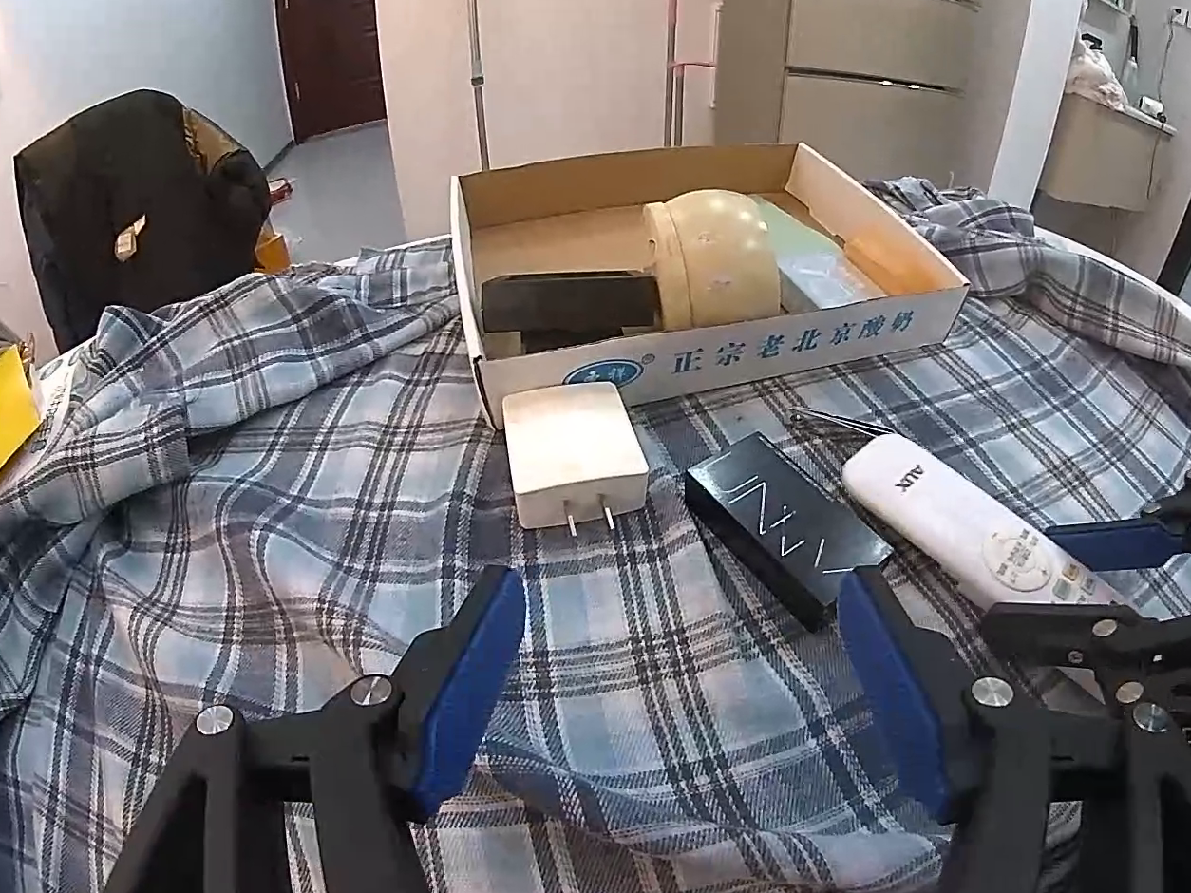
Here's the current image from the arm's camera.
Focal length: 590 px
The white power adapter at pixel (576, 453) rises 21 mm from the table.
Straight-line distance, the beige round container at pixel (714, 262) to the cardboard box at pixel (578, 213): 174 mm.
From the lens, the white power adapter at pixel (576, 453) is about 193 mm away.
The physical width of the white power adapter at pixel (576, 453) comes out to 44 mm.
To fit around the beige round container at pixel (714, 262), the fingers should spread 47 mm.
